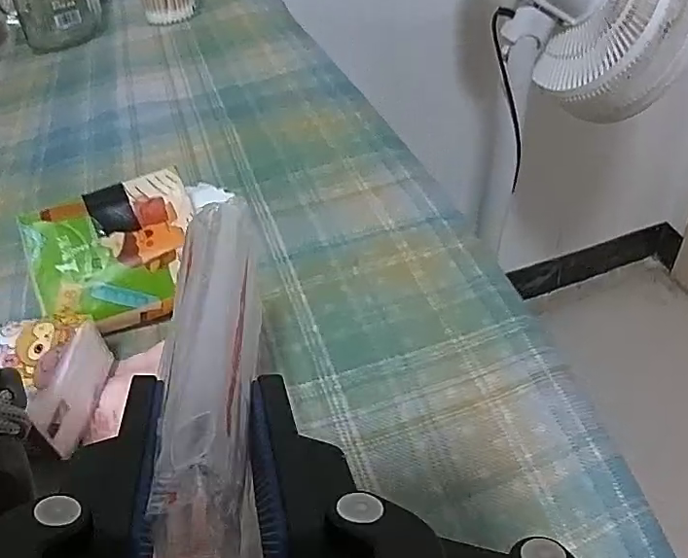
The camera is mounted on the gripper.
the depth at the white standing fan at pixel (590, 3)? Approx. 55.2 cm.
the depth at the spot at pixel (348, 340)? Approx. 22.9 cm.
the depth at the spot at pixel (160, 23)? Approx. 50.8 cm.
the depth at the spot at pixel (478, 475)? Approx. 18.6 cm.
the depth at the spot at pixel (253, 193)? Approx. 30.0 cm.
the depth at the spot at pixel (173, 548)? Approx. 8.9 cm.
